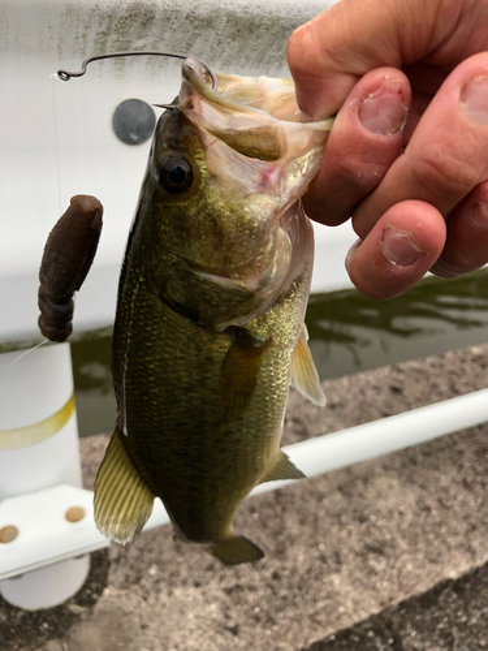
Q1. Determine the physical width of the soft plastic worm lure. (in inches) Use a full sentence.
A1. The real width of the soft plastic worm lure is roughly 0.5 inches.

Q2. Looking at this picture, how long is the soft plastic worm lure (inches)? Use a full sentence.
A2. The span of the soft plastic worm lure along its longest direction is 1.5 inches.

